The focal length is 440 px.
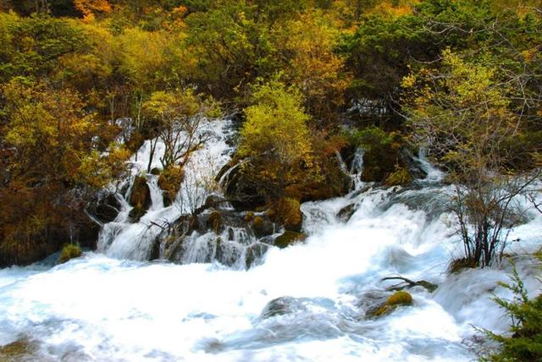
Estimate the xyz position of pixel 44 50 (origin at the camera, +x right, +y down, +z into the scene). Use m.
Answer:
(-12.71, -7.34, 24.42)

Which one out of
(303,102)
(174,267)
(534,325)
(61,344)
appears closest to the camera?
(534,325)

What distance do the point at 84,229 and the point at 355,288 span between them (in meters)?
10.3

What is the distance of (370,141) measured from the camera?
61.8 feet

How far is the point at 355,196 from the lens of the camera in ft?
58.4

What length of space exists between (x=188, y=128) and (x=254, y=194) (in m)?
4.20

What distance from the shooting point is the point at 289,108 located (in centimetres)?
1598

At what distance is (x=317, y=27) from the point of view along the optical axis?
20.6 m

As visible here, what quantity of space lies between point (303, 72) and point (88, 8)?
26.2 meters

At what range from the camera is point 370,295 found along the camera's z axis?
11.0 m

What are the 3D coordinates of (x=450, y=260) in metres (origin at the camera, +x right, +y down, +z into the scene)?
(4.84, 2.14, 11.77)

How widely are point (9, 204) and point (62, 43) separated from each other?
12.9m

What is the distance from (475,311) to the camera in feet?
29.7

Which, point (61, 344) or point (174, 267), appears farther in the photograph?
point (174, 267)

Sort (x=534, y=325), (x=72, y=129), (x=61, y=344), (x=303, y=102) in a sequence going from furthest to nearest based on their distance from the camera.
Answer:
(x=303, y=102) → (x=72, y=129) → (x=61, y=344) → (x=534, y=325)

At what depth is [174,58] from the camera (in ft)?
78.8

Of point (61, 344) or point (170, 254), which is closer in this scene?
point (61, 344)

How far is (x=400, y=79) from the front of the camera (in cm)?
1933

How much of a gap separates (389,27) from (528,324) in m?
17.7

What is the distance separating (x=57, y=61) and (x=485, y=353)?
85.7 feet

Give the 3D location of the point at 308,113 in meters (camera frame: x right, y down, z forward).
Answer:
(1.74, -3.11, 20.09)

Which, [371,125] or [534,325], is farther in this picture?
[371,125]

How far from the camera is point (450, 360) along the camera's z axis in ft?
25.6
